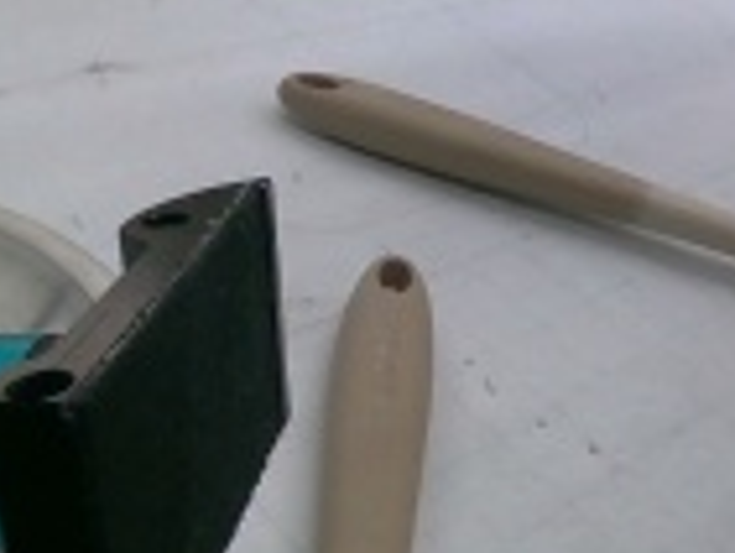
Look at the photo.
Estimate depth: the spot at (294, 294). Use metres. Round it. Digits only.
0.30
Estimate depth: the spot at (325, 232). Use metres. Round it. Digits only.
0.33
Estimate depth: the spot at (2, 529). Use metres. Round it. Digits only.
0.07
Estimate depth: the spot at (143, 133). Use metres. Round it. Digits only.
0.35
Estimate depth: the spot at (570, 33). Use metres. Round it. Digits only.
0.46
Estimate depth: the spot at (7, 451). Use metres. Round it. Digits only.
0.07
how far away is the spot at (570, 33) from the spot at (143, 133)
Use metres. Round it. Digits only.
0.20
